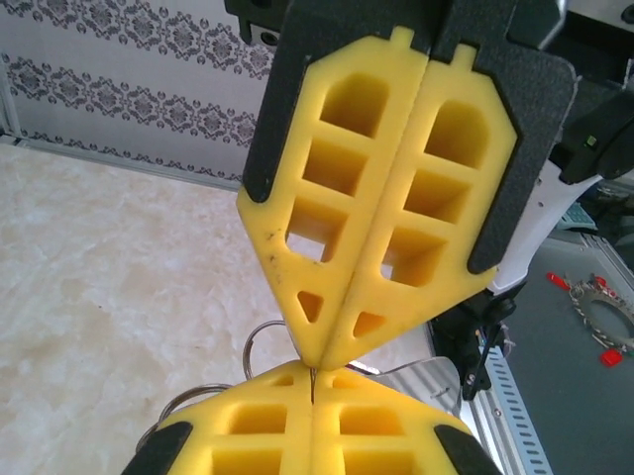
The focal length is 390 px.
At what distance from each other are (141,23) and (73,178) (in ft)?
0.854

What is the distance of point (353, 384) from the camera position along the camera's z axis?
80mm

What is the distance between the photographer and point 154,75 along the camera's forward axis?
0.640m

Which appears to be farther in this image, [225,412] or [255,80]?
[255,80]

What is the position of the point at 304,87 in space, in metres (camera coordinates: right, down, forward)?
(-0.001, -0.027, 0.069)

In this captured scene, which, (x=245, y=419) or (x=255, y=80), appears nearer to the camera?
(x=245, y=419)

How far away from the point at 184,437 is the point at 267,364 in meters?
0.434

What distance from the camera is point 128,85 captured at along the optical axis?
0.650 m

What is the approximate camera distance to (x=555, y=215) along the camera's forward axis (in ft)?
1.238

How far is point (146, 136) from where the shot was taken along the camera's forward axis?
715mm

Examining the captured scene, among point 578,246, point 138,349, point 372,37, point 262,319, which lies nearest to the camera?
point 372,37

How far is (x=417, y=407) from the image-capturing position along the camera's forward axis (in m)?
0.071

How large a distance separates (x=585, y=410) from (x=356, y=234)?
67.5 cm

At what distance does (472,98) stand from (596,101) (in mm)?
57

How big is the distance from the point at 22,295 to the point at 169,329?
0.569ft

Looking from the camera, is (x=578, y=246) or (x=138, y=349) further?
(x=578, y=246)

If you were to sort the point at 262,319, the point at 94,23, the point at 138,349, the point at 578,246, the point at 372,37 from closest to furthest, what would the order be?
1. the point at 372,37
2. the point at 138,349
3. the point at 262,319
4. the point at 94,23
5. the point at 578,246

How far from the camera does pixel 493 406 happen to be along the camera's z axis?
522 mm

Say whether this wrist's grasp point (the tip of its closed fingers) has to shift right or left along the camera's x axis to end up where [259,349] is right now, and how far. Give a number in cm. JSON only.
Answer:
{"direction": "left", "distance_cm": 6.5}

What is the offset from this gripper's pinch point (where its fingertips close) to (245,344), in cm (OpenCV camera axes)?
(-7.9, 9.1, 37.6)

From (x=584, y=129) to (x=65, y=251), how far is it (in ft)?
1.920

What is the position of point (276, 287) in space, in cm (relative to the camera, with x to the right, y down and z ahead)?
(-0.6, 0.9, 7.5)

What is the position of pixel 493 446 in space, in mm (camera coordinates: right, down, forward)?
(228, 256, 480)

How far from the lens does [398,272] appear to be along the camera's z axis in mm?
87

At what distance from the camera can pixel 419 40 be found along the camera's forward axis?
0.220ft

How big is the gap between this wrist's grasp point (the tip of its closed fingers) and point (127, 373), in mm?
402

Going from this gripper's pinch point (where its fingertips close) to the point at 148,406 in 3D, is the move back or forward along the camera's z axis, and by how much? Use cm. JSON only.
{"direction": "forward", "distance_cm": 31.2}
